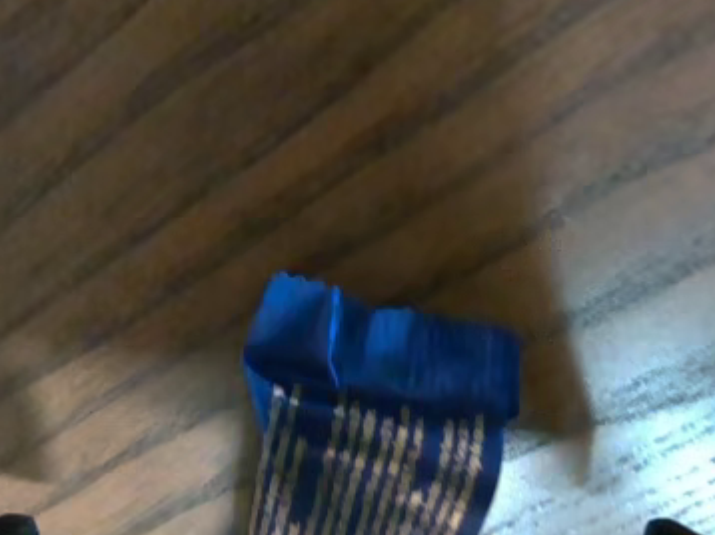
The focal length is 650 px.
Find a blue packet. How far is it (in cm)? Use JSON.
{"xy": [382, 384], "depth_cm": 8.6}
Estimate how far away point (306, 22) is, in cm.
8.1
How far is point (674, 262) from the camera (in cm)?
9.1
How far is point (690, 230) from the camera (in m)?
0.090
